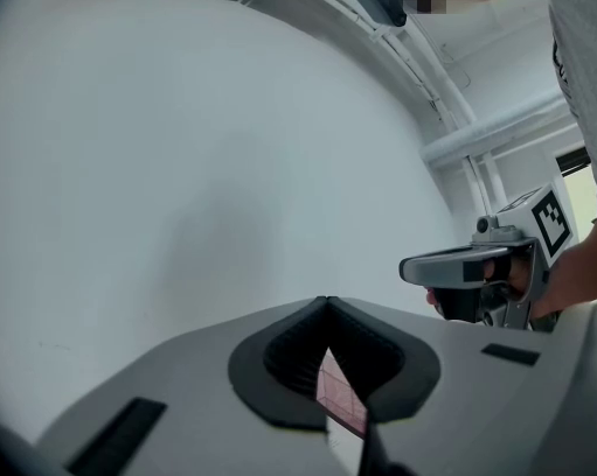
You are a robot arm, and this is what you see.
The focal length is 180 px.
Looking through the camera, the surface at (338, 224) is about 54.1 centimeters away.
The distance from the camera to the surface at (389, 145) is 80.6 centimeters.
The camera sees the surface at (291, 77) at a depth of 52.0 centimeters.
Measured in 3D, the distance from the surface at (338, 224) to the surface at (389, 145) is 65.8 centimeters.
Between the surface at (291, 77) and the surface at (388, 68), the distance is 138.9 centimeters.
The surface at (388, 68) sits 104.9 centimeters from the camera.
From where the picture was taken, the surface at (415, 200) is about 85.7 centimeters away.
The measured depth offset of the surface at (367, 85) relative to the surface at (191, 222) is 47.5 centimeters.
